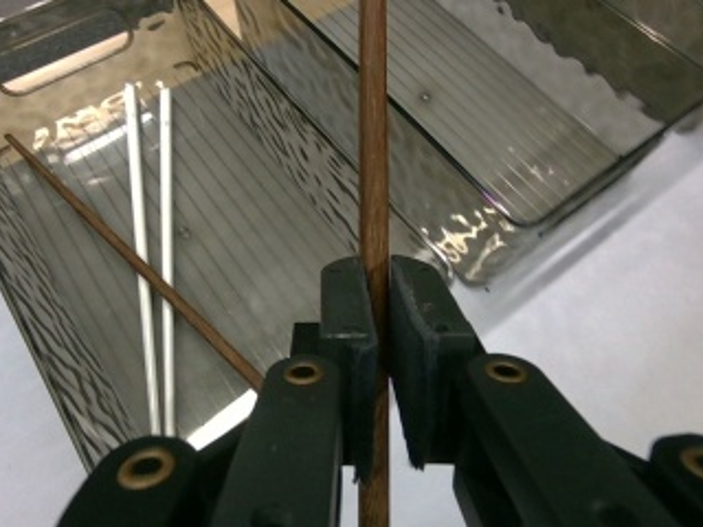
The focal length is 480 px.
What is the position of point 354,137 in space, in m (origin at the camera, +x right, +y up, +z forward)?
(0.002, 0.077, 0.289)

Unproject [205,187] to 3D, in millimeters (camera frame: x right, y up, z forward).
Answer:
(-91, 47, 295)

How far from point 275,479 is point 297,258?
0.23 m

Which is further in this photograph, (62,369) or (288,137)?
(288,137)

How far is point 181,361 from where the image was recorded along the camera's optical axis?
0.815 feet

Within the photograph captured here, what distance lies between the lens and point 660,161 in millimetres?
328

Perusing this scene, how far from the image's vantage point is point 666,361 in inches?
10.55

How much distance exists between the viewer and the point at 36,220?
0.28m

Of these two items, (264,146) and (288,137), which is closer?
(288,137)

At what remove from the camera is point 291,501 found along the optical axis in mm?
48

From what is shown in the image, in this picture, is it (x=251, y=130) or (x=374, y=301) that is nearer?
(x=374, y=301)

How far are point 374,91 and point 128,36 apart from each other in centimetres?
27.8

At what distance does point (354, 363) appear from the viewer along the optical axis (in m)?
0.07

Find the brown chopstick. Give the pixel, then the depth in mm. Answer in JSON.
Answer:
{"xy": [372, 154], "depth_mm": 91}

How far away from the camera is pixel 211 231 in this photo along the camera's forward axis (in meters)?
0.28

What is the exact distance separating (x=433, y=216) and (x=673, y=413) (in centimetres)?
16.4

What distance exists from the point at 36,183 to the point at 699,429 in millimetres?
406

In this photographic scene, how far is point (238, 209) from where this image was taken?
29.0cm
